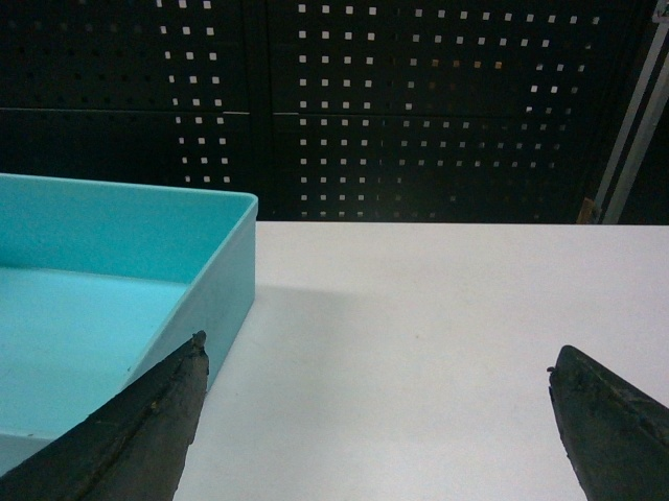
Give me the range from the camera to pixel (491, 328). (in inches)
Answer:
~14.8 inches.
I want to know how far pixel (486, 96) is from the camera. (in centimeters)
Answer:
~74.6 centimeters.
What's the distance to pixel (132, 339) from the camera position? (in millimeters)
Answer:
~350 millimeters.
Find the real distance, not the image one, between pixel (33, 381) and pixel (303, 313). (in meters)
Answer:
~0.213 meters.
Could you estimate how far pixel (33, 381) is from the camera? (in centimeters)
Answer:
~31.1 centimeters.
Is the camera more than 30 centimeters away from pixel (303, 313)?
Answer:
Yes.
